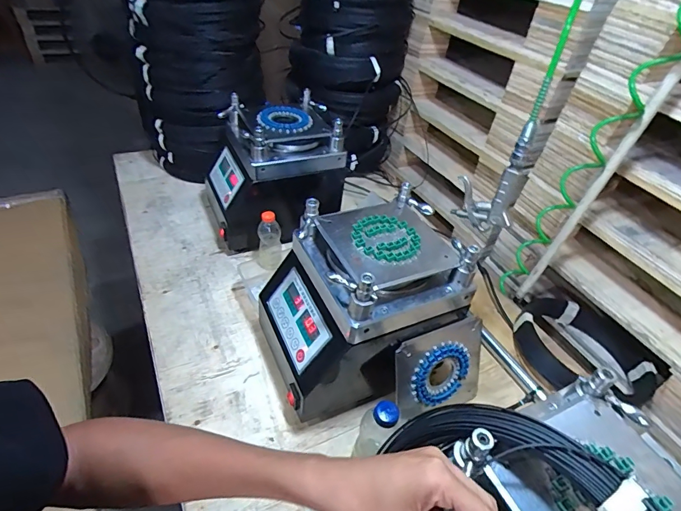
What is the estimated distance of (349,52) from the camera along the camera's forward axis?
107.8cm

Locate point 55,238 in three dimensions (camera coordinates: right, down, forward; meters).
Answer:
(-0.779, -0.045, 1.096)

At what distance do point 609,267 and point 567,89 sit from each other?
0.410m

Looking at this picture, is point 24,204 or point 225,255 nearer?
point 225,255

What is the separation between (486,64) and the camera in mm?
1317

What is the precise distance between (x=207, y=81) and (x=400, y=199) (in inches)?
23.34

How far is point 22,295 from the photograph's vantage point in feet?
3.330

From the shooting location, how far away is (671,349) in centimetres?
74.3

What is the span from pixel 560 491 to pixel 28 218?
135.2 cm

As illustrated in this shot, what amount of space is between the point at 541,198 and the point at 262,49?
0.820 meters

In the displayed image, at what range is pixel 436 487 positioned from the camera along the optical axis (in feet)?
0.948

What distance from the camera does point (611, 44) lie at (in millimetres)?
724

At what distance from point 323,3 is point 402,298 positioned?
85.1cm

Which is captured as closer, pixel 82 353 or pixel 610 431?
pixel 610 431

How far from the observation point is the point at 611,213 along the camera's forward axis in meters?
0.827

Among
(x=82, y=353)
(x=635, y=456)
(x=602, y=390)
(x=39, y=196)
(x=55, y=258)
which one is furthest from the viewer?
(x=39, y=196)

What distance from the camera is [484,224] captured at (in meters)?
0.638

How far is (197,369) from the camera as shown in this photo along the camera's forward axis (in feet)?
2.343

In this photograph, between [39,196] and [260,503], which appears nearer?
[260,503]

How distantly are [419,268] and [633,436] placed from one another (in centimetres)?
29.5

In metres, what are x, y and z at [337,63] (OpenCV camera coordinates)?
(-0.008, -0.521, 1.089)

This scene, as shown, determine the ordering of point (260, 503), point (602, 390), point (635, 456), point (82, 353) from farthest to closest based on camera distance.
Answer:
point (82, 353)
point (260, 503)
point (602, 390)
point (635, 456)

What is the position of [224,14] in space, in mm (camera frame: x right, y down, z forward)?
(-253, -528, 879)
